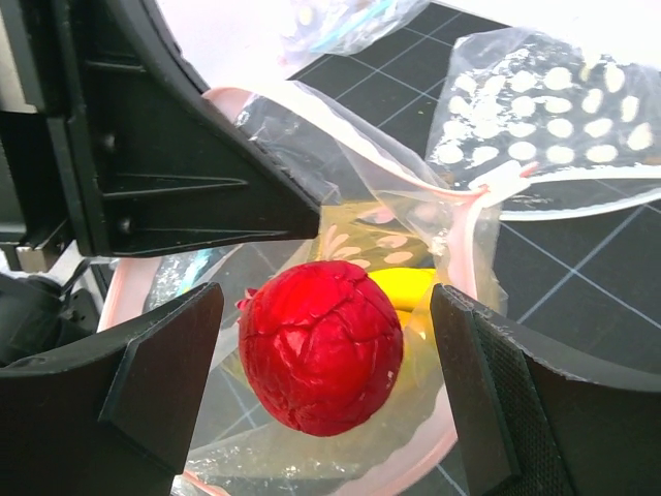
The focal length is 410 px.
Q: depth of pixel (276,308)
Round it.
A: The camera is 6 inches from pixel (276,308).
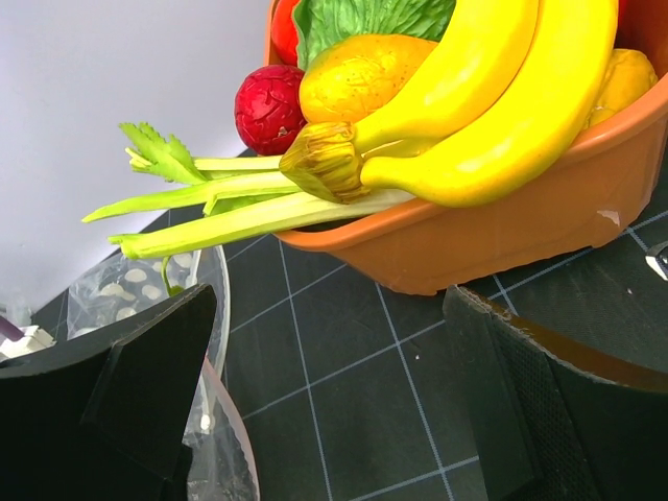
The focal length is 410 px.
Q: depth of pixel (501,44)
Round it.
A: The camera is 6 inches from pixel (501,44).
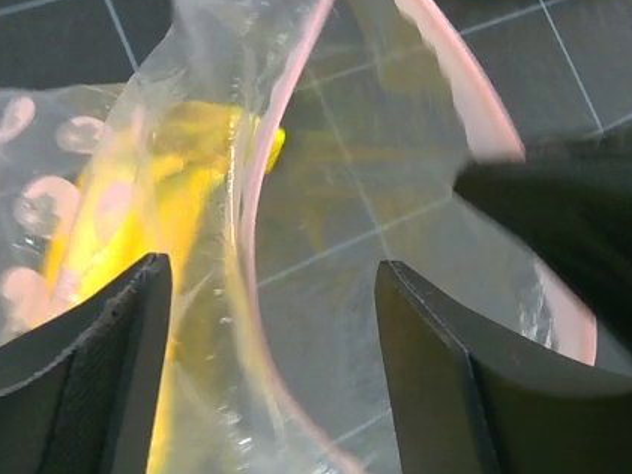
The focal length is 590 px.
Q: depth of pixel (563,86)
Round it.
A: The camera is 18 inches from pixel (563,86).
